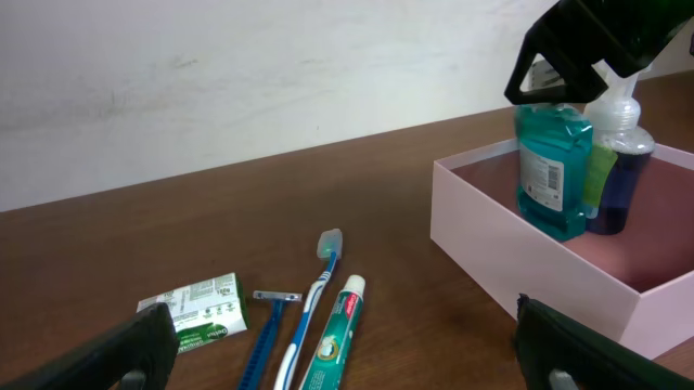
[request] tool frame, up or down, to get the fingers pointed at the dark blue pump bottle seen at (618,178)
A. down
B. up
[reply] A. down
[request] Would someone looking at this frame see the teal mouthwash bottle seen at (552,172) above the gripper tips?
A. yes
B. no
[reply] A. yes
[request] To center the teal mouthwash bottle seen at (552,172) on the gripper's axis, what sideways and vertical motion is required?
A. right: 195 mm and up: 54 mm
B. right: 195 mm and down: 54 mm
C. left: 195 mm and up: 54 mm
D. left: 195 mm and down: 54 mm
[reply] B. right: 195 mm and down: 54 mm
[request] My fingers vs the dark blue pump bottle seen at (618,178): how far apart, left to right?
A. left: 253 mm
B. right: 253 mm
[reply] B. right: 253 mm
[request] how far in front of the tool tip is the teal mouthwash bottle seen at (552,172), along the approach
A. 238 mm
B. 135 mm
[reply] A. 238 mm
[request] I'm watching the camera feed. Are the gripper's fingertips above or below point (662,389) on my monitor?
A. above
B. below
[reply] A. above
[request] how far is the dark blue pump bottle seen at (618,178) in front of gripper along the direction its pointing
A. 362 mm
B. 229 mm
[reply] B. 229 mm
